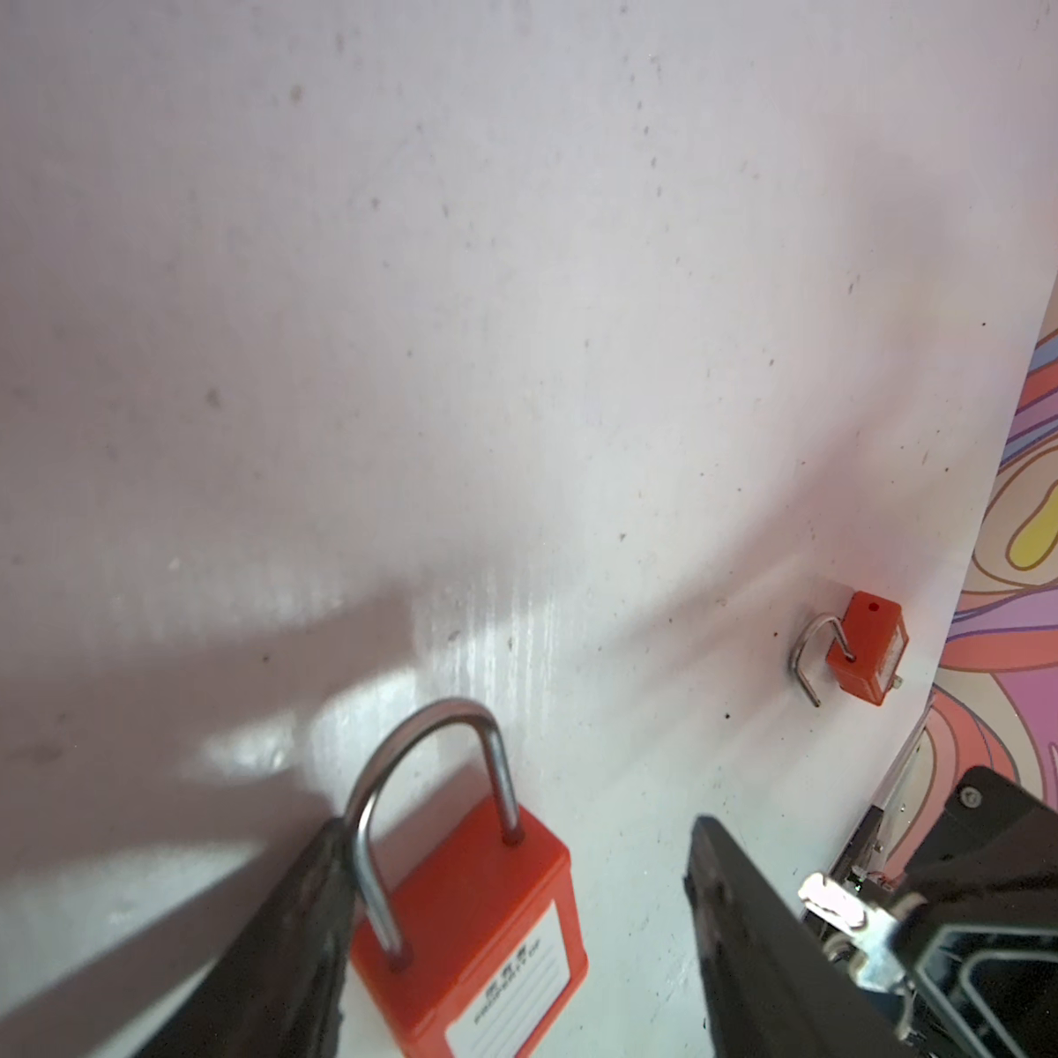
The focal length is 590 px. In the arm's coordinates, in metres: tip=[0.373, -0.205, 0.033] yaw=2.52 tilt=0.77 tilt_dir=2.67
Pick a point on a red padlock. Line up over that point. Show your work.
Red padlock: pixel (476, 924)
Spot straight below the gripper: (431, 780)
Offset right in the image: about -0.002 m
Offset up in the image: about -0.018 m
Image right, in the arm's axes = (cos(yaw), sin(yaw)) = (cos(2.52), sin(2.52)) = (-0.813, 0.582)
Image up, in the arm's axes = (-sin(yaw), cos(yaw)) = (-0.582, -0.813)
Move = offset right * image right + offset up * image up = -0.002 * (-0.813, 0.582) + (-0.018) * (-0.582, -0.813) = (0.012, 0.013) m
Target = tip + move = (0.373, -0.205) + (0.012, 0.013) = (0.385, -0.192) m
Distance to move = sqrt(0.012^2 + 0.013^2) = 0.018 m
Lined up before moving (within 0.02 m)? 0.018 < 0.02, so yes
